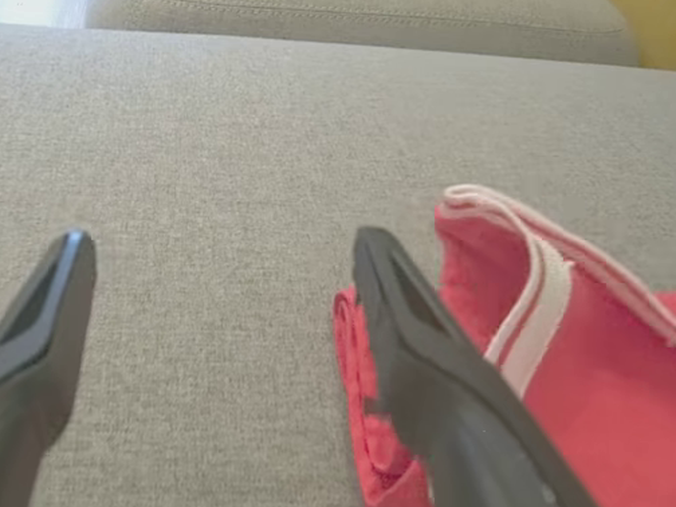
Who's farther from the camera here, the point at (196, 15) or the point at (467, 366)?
The point at (196, 15).
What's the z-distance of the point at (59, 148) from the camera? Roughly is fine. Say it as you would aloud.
Twenty-eight centimetres.
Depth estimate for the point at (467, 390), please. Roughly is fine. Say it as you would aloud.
Eight centimetres.
